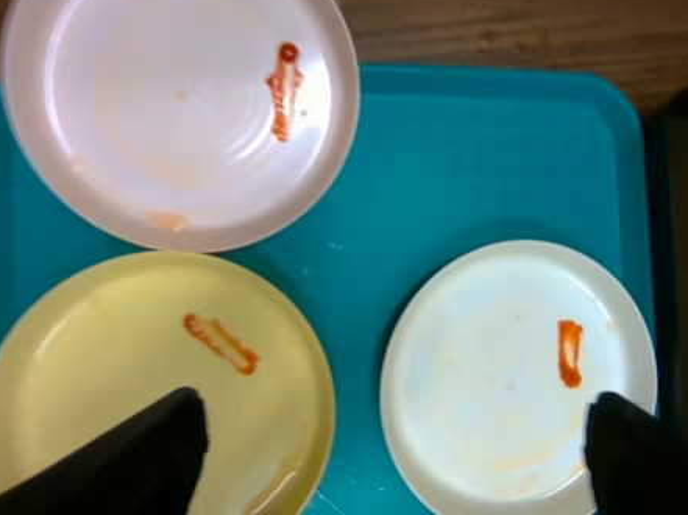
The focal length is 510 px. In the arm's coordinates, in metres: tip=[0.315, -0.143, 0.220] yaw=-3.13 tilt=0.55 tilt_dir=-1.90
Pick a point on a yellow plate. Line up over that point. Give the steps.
Yellow plate: at (99, 351)
Spot straight below the gripper: (322, 311)
Error right in the image ~ -0.128 m
Error up in the image ~ -0.023 m
Image right, in the arm's axes = (cos(yaw), sin(yaw)) = (cos(-3.13), sin(-3.13)) = (-1.000, -0.012)
Image up, in the arm's axes = (-sin(yaw), cos(yaw)) = (0.012, -1.000)
Move = error right * image right + error up * image up = -0.128 * (-1.000, -0.012) + (-0.023) * (0.012, -1.000) = (0.128, 0.025) m
New position = tip + move = (0.315, -0.143) + (0.128, 0.025) = (0.443, -0.118) m
Distance to move = sqrt(0.128**2 + 0.025**2) = 0.130 m
Lined up before moving (within 0.02 m)? 0.130 >= 0.02, so no
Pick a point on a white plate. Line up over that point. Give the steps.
White plate: at (482, 414)
Spot straight below the gripper: (322, 311)
Error right in the image ~ 0.105 m
Error up in the image ~ -0.068 m
Image right, in the arm's axes = (cos(yaw), sin(yaw)) = (cos(-3.13), sin(-3.13)) = (-1.000, -0.012)
Image up, in the arm's axes = (-sin(yaw), cos(yaw)) = (0.012, -1.000)
Move = error right * image right + error up * image up = 0.105 * (-1.000, -0.012) + (-0.068) * (0.012, -1.000) = (-0.106, 0.067) m
New position = tip + move = (0.315, -0.143) + (-0.106, 0.067) = (0.209, -0.076) m
Distance to move = sqrt((-0.106)**2 + 0.067**2) = 0.125 m
Lined up before moving (within 0.02 m)? 0.125 >= 0.02, so no
